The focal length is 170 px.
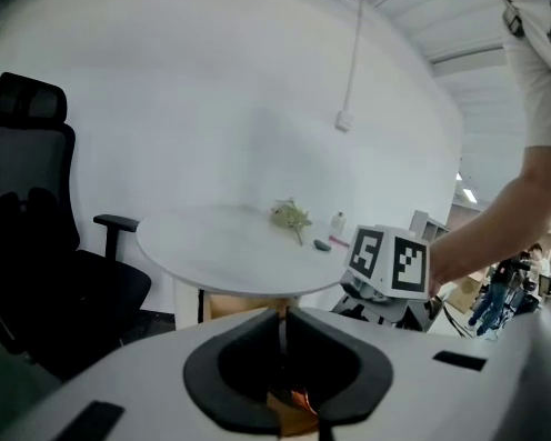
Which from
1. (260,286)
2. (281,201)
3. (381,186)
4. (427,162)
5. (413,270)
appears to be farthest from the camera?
(427,162)

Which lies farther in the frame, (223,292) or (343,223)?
(343,223)

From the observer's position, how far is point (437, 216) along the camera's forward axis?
145.8 cm

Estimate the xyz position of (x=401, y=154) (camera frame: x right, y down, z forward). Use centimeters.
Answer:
(98.0, -53.0, 108.1)

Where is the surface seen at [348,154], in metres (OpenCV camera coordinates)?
(0.435, -0.402, 0.932)

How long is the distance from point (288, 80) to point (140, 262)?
1.16 meters

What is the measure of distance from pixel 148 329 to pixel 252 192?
1.05 metres

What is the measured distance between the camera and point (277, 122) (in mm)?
773

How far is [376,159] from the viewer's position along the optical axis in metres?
1.01

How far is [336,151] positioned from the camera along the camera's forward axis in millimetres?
902

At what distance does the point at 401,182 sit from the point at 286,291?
1.40 metres

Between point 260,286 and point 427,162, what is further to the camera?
point 427,162

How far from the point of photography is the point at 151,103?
58.4 cm

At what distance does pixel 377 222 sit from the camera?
112.3 cm

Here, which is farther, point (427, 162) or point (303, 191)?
point (427, 162)

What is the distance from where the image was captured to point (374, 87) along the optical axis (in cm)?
89.6

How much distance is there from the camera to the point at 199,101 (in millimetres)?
650

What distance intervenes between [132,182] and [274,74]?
85.7 centimetres

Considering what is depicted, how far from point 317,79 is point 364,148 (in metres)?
0.51

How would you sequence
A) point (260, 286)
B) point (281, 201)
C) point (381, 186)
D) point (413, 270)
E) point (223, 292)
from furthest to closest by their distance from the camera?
point (381, 186) → point (281, 201) → point (260, 286) → point (223, 292) → point (413, 270)

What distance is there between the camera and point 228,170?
2.467ft

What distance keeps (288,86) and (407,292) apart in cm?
99.4

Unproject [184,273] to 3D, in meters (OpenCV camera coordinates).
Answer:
(-0.123, 0.071, 0.206)
